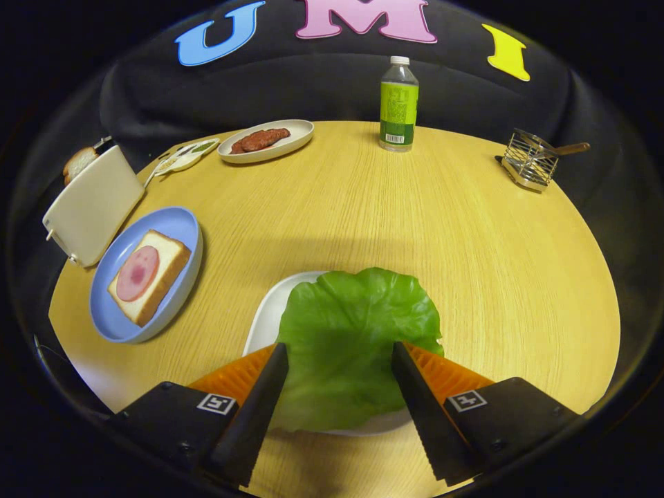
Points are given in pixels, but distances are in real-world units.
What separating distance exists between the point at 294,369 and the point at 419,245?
169mm

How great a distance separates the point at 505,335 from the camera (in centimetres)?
13.7

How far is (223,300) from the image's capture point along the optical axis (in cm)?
18.8

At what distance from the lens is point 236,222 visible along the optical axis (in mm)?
260

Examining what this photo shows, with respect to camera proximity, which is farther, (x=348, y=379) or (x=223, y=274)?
(x=223, y=274)

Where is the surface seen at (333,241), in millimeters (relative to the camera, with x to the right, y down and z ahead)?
(1, -8, 224)

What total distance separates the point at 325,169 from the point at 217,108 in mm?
563

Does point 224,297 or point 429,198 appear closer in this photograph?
point 224,297

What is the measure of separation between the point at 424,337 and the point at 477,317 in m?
0.060

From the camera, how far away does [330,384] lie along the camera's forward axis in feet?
0.390

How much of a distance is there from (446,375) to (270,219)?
9.52 inches

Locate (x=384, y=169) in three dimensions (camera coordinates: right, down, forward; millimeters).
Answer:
(77, -139, 318)

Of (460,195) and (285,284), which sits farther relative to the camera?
(460,195)

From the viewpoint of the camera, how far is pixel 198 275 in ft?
0.687

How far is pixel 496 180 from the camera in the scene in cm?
29.4

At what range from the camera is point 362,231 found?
0.758ft

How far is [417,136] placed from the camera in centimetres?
41.8
